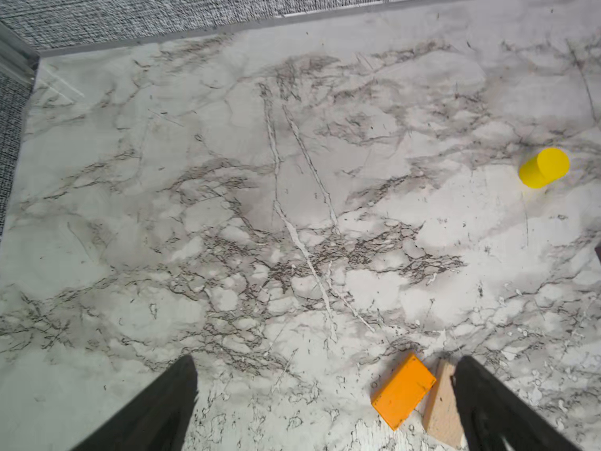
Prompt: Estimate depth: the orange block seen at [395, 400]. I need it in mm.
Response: It's 243 mm away.

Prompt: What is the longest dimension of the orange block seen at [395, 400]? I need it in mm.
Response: I'd guess 58 mm.

